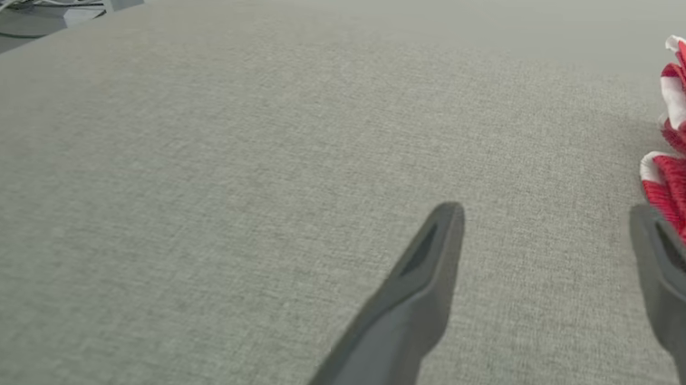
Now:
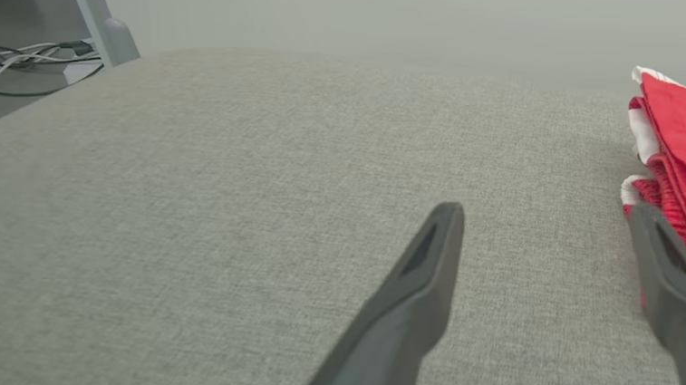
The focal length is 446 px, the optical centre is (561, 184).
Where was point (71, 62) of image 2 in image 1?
[71, 6]
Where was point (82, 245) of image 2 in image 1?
[94, 180]
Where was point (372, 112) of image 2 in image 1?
[390, 72]
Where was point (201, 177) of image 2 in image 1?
[217, 122]
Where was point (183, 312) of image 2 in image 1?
[199, 253]
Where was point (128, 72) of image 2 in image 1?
[133, 17]
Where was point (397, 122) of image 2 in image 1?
[415, 84]
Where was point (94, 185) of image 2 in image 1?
[106, 122]
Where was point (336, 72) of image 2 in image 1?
[352, 30]
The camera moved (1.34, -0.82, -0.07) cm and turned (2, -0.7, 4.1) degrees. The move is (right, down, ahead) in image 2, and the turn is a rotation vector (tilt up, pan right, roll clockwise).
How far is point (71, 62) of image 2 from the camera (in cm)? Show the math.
Match in image 1: (71, 6)
Lens distortion: too large to triangulate
Estimated depth ~ 101.5 cm
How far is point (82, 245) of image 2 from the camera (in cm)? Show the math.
Match in image 1: (94, 180)
Lens distortion: too large to triangulate
Estimated depth ~ 19.7 cm
